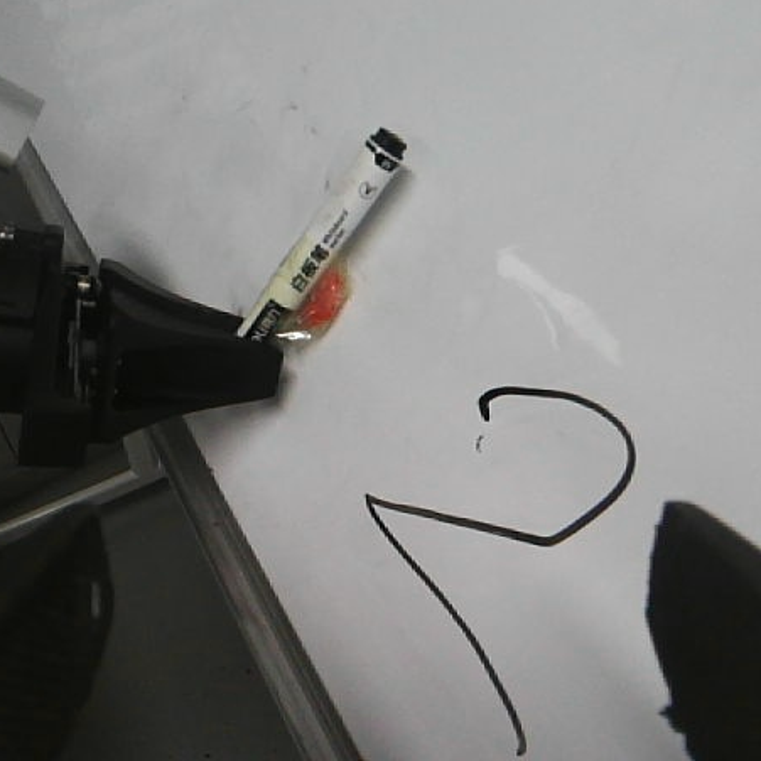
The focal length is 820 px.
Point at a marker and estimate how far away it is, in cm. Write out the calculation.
Position in the image: (353, 196)
Edge pixels: (253, 339), (396, 136)
Size in the image = √((396 - 253)² + (339 - 136)²) = 248 px
Real size ≈ 9.8 cm
Distance from the camera = focal length · real size / size in the image = 820 · 9.8 / 248 = 32.4 cm
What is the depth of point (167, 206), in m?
0.441
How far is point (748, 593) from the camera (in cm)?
9.0
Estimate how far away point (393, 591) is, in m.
0.292
